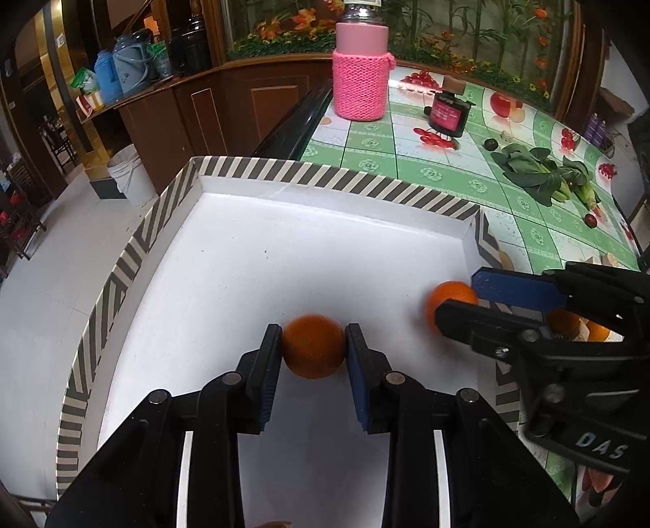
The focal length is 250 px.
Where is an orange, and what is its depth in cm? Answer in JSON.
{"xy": [314, 345], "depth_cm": 10.4}
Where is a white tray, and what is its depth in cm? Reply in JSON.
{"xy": [252, 260], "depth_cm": 15.6}
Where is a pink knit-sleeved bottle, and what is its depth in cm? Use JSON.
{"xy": [360, 69], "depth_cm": 23.4}
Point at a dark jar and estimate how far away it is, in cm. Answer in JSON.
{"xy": [447, 112], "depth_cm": 26.4}
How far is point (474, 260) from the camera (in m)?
0.15
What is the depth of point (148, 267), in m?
0.14
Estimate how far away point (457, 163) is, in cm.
24.6
